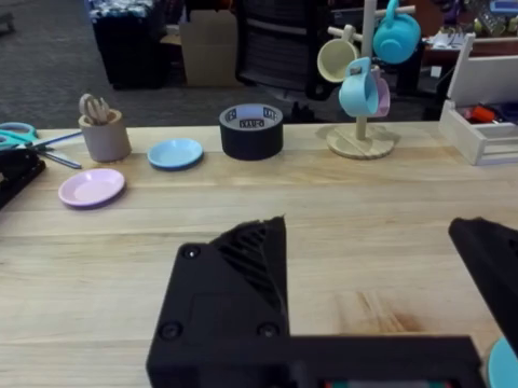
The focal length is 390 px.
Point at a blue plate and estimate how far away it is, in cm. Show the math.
Position in the image: (176, 154)
Edge pixels: (148, 153), (202, 153)
Span in pixels = 202 - 148 = 54 px
Actual span ≈ 7.9 cm
Depth = focal length × actual span / span in pixels = 390 × 7.9 / 54 = 57.1 cm
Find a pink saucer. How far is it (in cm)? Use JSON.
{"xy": [90, 189], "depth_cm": 51.2}
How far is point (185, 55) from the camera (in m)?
2.875
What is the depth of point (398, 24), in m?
0.485
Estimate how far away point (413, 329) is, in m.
0.340
